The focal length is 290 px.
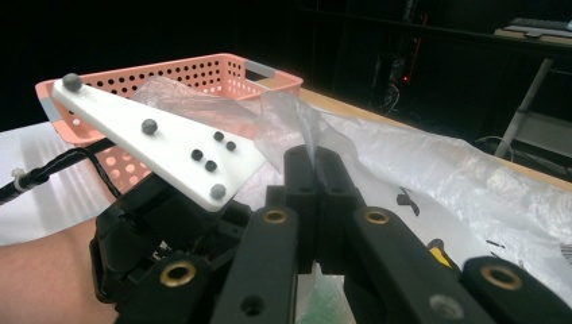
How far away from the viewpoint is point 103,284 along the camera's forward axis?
12.4cm

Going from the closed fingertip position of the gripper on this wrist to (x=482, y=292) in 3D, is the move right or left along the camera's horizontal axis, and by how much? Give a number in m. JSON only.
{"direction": "right", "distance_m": 0.026}

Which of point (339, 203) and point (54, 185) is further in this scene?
point (54, 185)

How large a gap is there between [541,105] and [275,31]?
1240 mm

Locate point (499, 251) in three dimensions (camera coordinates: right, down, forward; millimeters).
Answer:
(192, 80, 260)

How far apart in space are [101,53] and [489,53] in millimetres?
1657

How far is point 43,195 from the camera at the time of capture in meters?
0.32

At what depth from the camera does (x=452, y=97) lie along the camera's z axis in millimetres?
1635

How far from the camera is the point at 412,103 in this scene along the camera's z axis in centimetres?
187.1

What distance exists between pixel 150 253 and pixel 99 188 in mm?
249

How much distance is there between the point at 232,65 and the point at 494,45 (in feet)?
2.68

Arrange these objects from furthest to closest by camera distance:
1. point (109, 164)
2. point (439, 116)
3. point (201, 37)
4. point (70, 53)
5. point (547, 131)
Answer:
point (439, 116) > point (547, 131) > point (201, 37) > point (70, 53) > point (109, 164)

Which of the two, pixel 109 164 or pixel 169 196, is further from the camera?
pixel 109 164

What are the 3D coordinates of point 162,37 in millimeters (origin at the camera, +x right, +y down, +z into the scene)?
(-417, -423, 990)

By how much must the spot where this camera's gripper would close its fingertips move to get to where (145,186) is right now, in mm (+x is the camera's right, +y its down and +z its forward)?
(-69, 4, 13)

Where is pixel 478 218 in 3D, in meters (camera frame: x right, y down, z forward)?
(0.192, 0.056, 0.290)

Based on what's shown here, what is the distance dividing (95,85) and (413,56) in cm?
181.0

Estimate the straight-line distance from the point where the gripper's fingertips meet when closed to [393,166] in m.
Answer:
0.23

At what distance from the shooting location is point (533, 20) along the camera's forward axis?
3.666 ft

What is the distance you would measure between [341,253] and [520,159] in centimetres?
174.2

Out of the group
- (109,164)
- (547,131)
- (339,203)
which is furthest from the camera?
(547,131)

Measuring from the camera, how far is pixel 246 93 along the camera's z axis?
518mm

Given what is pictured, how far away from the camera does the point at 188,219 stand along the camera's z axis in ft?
0.47

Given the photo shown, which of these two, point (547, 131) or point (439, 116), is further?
point (439, 116)

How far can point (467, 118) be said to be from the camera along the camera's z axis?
158.7cm

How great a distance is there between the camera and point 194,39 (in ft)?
3.54

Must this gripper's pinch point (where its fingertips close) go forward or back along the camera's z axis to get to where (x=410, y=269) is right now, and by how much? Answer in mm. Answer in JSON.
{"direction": "back", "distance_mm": 58}
